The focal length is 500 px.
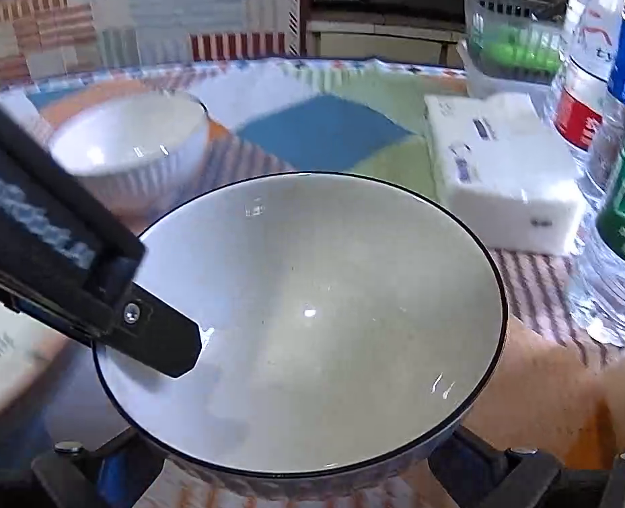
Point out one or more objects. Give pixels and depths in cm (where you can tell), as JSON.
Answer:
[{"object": "tissue pack", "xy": [502, 168], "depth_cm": 30.2}, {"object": "ribbed white bowl", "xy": [132, 151]}, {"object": "kitchen counter", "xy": [139, 7], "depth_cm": 114.8}]

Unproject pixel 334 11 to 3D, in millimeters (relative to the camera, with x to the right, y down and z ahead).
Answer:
(62, -637, 1205)

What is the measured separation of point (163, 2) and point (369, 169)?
40.99 inches

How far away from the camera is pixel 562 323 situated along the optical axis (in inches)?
10.72

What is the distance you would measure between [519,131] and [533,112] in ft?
0.15

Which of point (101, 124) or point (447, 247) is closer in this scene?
point (447, 247)

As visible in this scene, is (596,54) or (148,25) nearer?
(596,54)

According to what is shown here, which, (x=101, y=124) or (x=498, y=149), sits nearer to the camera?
(x=498, y=149)

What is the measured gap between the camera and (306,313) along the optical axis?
6.23 inches

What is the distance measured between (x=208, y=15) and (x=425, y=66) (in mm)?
814

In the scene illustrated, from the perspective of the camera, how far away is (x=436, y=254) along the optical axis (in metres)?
0.15

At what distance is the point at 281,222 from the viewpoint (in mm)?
167

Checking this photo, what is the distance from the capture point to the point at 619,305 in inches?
9.36

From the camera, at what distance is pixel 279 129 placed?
44.2cm

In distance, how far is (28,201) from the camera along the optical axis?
0.212 feet

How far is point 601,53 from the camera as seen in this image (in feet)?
0.92

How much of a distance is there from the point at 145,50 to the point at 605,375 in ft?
4.33

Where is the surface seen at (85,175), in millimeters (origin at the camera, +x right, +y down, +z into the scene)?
(-141, -52, 291)
